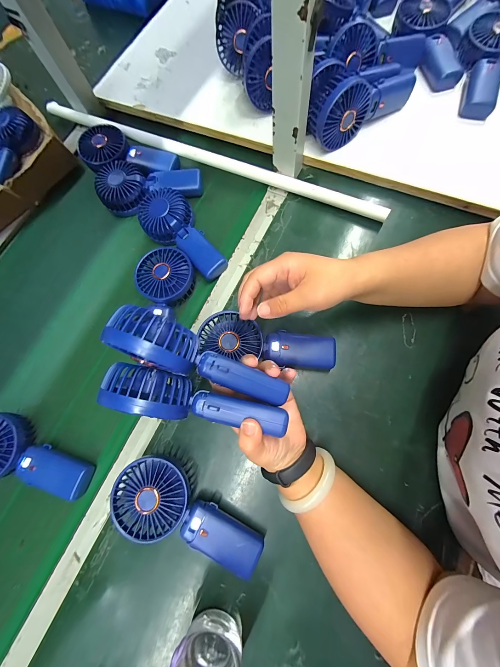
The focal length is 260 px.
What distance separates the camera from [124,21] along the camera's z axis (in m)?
0.61

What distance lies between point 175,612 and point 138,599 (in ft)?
0.15

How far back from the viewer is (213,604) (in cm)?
30.5

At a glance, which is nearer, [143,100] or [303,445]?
[303,445]

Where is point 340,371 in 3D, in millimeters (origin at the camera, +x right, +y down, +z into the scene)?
(126, 53, 364)

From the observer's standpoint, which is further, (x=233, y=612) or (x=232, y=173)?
(x=232, y=173)

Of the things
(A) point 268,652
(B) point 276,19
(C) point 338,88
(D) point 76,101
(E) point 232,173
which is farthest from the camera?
(D) point 76,101

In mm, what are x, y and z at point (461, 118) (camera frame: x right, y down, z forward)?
(346, -352, 429)

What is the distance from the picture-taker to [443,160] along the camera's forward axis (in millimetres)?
454

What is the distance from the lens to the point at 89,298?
0.43m

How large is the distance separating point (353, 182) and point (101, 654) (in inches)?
28.52

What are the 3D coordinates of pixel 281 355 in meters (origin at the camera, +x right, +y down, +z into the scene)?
(0.042, 0.030, 0.348)

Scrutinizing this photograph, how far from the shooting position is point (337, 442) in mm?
343

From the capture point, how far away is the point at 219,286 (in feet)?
1.37

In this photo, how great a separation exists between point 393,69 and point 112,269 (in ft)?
1.82

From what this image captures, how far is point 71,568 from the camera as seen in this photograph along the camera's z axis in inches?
12.82

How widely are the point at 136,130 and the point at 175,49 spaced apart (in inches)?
8.64

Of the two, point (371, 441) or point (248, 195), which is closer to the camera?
point (371, 441)

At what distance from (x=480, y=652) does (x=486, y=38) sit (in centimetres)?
76.4

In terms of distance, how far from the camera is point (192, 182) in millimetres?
455

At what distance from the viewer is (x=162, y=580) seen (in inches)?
12.34

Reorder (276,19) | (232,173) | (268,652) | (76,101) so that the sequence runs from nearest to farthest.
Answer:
(276,19)
(268,652)
(232,173)
(76,101)

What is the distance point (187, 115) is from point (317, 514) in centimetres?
65.0
